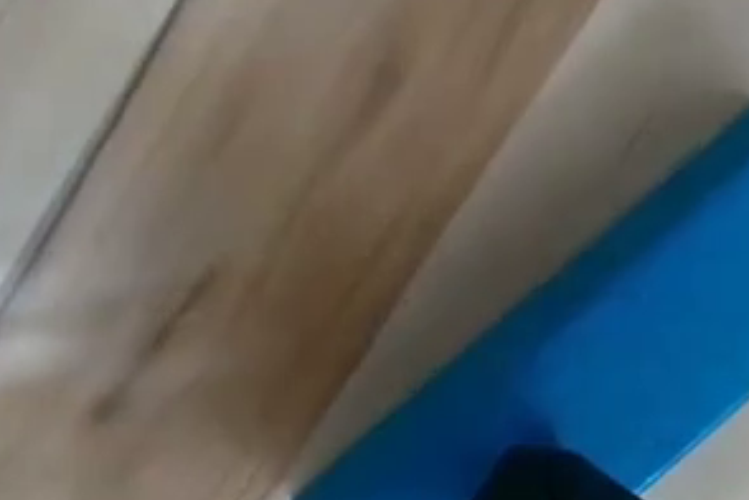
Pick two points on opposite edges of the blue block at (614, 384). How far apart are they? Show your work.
Real span ≈ 2.9 cm
Edge pixels: (536, 292), (677, 458)
Span in pixels = √((677 − 536)² + (458 − 292)²) = 218 px
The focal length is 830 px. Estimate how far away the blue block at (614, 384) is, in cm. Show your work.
Depth = focal length × real span / span in pixels = 830 × 2.9 / 218 = 11.0 cm
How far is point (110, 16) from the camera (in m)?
0.093
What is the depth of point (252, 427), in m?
0.108
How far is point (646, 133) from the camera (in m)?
0.112
